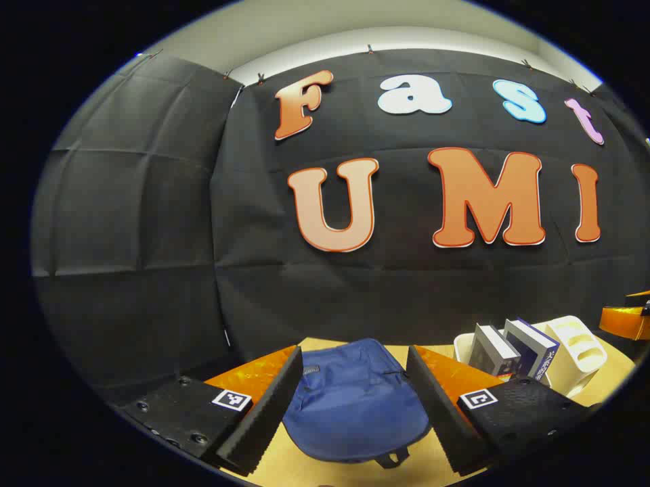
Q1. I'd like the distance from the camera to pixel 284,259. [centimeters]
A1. 75cm.

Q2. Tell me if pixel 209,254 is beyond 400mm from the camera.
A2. Yes.

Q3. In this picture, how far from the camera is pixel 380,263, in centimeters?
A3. 62cm.

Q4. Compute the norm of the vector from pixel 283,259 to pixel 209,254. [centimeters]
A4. 28cm.

